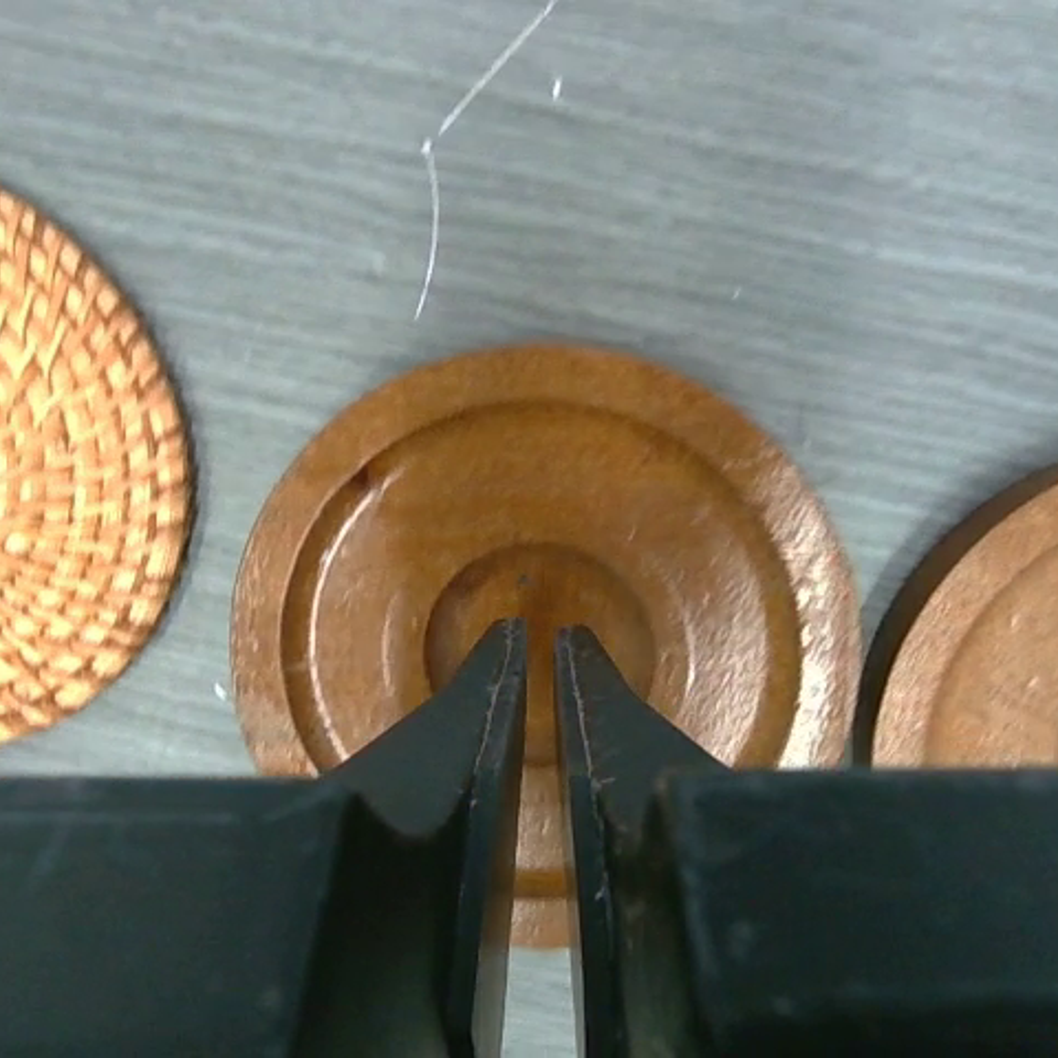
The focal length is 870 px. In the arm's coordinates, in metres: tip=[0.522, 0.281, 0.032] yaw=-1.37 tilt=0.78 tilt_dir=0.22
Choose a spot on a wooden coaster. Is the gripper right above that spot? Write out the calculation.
Wooden coaster: at (554, 486)
Going straight down, the gripper lands at: (538, 637)
Gap right in the image ≈ 0.002 m
Gap up in the image ≈ 0.027 m
Image right, in the arm's axes = (cos(yaw), sin(yaw)) = (cos(-1.37), sin(-1.37)) = (0.199, -0.980)
Image up, in the arm's axes = (-sin(yaw), cos(yaw)) = (0.980, 0.199)
Move = gap right × image right + gap up × image up = 0.002 × (0.199, -0.980) + 0.027 × (0.980, 0.199) = (0.027, 0.003) m
Goal = tip + move = (0.522, 0.281) + (0.027, 0.003) = (0.549, 0.284) m
Distance to move = √(0.027² + 0.003²) = 0.027 m
Lined up (within 0.02 m)? 0.027 ≥ 0.02, so no
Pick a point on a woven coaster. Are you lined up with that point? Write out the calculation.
Woven coaster: at (20, 435)
Going straight down, the gripper lands at: (538, 637)
Gap right in the image ≈ -0.092 m
Gap up in the image ≈ 0.036 m
Image right, in the arm's axes = (cos(yaw), sin(yaw)) = (cos(-1.37), sin(-1.37)) = (0.199, -0.980)
Image up, in the arm's axes = (-sin(yaw), cos(yaw)) = (0.980, 0.199)
Move = gap right × image right + gap up × image up = -0.092 × (0.199, -0.980) + 0.036 × (0.980, 0.199) = (0.017, 0.097) m
Goal = tip + move = (0.522, 0.281) + (0.017, 0.097) = (0.539, 0.378) m
Distance to move = √(0.017² + 0.097²) = 0.098 m
Lined up (within 0.02 m)? 0.098 ≥ 0.02, so no
